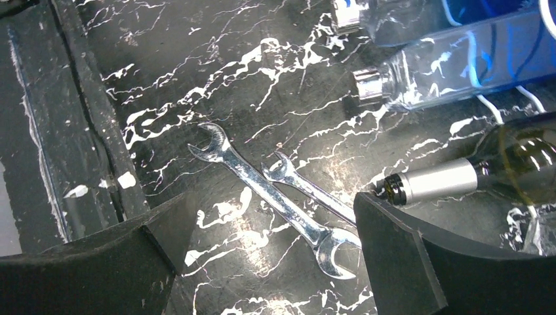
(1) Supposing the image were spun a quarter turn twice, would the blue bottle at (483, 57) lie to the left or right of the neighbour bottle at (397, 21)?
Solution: Left.
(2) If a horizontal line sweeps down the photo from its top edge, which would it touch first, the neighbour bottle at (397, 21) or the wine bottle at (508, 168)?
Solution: The neighbour bottle.
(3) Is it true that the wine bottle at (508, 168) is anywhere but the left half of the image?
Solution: Yes.
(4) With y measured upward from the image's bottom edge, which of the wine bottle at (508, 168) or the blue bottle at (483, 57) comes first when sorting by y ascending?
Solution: The wine bottle.
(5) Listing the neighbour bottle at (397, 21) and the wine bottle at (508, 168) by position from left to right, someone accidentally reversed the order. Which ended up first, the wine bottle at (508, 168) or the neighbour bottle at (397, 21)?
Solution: The wine bottle.
